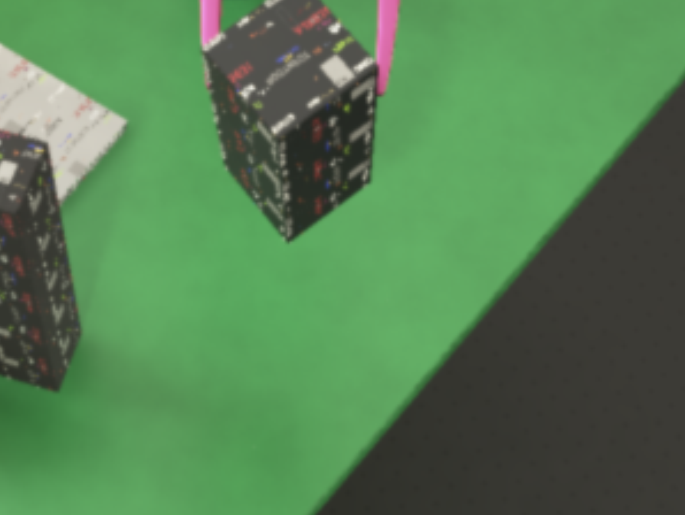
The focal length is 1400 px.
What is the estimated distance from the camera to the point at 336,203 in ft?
2.988

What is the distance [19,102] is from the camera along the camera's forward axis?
49.21 inches

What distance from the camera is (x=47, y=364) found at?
42.86 inches

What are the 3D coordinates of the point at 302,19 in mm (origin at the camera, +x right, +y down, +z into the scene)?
(-22, -130, 760)

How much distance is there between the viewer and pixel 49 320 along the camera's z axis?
103.8 cm

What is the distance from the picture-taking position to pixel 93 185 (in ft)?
4.037

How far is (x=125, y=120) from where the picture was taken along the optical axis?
1.251 metres

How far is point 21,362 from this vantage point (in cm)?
109.9

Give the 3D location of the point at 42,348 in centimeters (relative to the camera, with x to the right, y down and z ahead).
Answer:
(-22.8, 6.9, 106.1)

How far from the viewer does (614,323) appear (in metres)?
2.232
